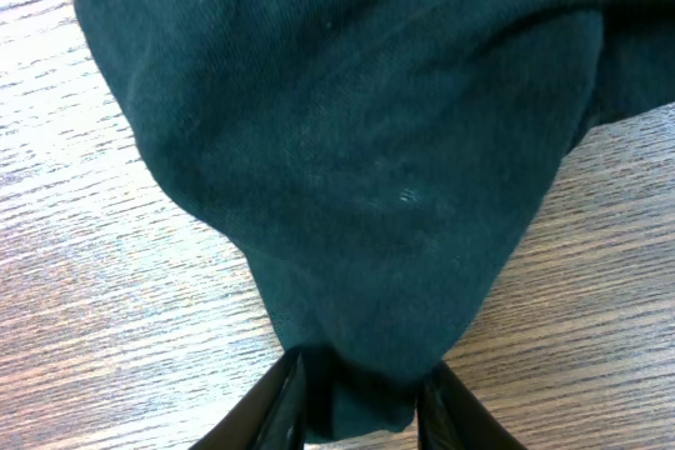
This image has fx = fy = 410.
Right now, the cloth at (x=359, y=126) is 0.06 metres from the gripper tips.
